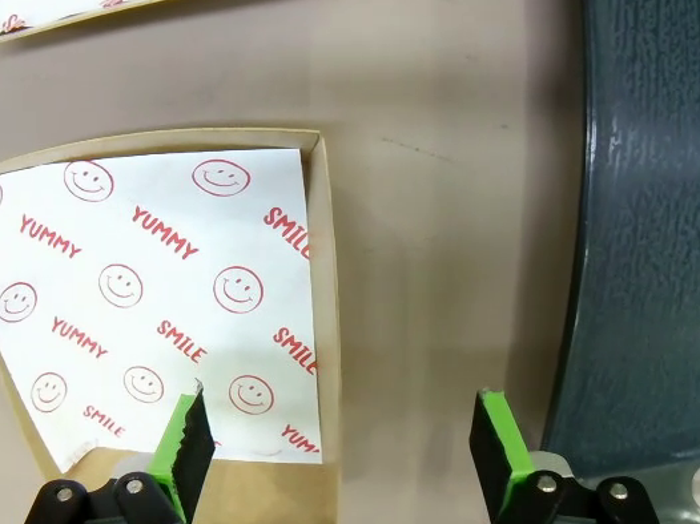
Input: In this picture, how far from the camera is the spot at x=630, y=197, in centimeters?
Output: 14.7 cm.
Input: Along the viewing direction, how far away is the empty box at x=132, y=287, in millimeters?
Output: 161 mm.
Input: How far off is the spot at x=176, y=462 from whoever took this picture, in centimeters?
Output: 10.2 cm.
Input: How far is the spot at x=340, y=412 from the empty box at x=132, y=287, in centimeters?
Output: 9.1 cm.
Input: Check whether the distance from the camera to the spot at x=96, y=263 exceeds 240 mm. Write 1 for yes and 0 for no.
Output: 0
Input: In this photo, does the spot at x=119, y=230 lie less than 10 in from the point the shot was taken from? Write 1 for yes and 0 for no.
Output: 1
